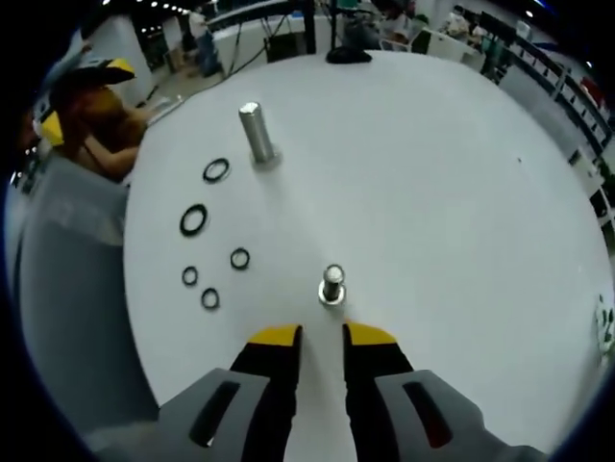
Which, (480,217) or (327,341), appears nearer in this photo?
(327,341)

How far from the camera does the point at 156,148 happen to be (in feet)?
0.785

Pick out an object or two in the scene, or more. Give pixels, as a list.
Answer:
- small bolt (333, 283)

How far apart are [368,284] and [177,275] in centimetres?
16.3

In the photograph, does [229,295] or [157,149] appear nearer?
[229,295]

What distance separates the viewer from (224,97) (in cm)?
28.0

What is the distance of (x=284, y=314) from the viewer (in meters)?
0.136

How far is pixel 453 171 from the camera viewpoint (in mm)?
183

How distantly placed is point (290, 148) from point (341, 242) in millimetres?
117

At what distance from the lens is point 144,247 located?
165 millimetres

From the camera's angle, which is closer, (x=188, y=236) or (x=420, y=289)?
(x=420, y=289)

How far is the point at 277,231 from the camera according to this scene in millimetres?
163

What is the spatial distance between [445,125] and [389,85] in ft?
0.430

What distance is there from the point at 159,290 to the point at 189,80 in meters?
4.148

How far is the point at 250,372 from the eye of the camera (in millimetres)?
61

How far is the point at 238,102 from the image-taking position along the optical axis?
0.263 meters

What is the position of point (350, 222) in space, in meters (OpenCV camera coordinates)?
(0.029, -0.010, 0.162)

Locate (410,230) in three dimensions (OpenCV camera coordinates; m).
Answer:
(0.081, -0.003, 0.157)
